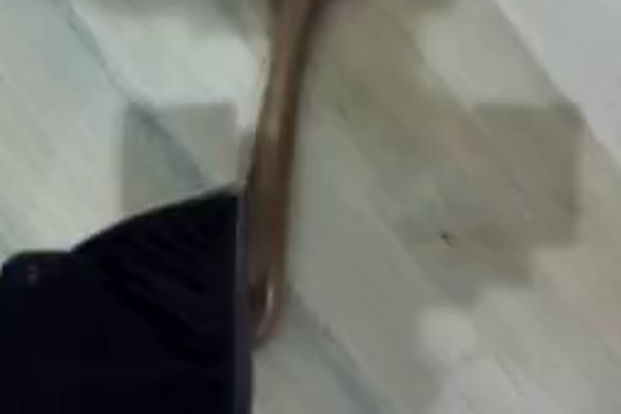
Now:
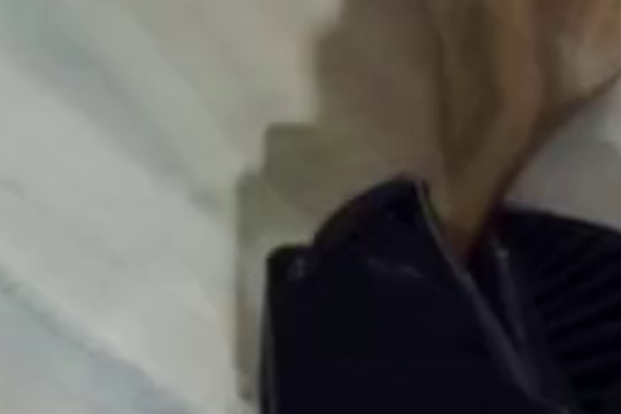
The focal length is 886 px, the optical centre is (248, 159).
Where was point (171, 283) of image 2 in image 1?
[205, 82]
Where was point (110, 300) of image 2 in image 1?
[163, 85]
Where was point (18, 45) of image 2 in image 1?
out of view
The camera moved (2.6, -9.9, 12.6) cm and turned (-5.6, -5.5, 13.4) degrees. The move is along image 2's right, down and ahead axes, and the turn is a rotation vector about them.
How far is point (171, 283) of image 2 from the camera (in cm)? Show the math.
Match in image 1: (205, 82)
Lens distortion: small
Corrected for the turn = (205, 82) rotated by (5.6, 5.5, -13.4) degrees = (262, -3)
Disparity in y = -3 - 283 = -286 px
Pixels from centre = -3 - 159 = -162 px
Depth = (focal length * move down - pixels from centre * move ahead) / disparity = (886 * (-9.9) - (-162) * 12.6) / (-286) = (-8771.4 - (-2041.2)) / (-286) = -6730.2 / (-286) = 23.5 cm
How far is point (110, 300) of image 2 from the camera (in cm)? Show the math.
Match in image 1: (163, 85)
Lens distortion: small
Corrected for the turn = (163, 85) rotated by (5.6, 5.5, -13.4) degrees = (222, 10)
Disparity in y = 10 - 300 = -290 px
Pixels from centre = 10 - 159 = -149 px
Depth = (focal length * move down - pixels from centre * move ahead) / disparity = (886 * (-9.9) - (-149) * 12.6) / (-290) = (-8771.4 - (-1877.4)) / (-290) = -6894 / (-290) = 23.8 cm
